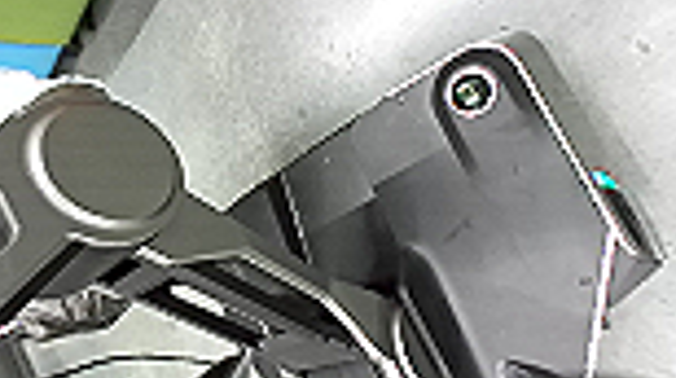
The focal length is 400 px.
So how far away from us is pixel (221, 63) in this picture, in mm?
1017 millimetres
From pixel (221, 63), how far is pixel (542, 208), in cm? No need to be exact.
86 centimetres
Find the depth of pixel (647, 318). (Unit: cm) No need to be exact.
64 centimetres
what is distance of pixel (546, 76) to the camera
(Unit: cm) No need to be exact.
45 centimetres
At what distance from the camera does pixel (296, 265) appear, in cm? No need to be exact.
39 centimetres
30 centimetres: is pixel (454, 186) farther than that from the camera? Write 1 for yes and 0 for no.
1
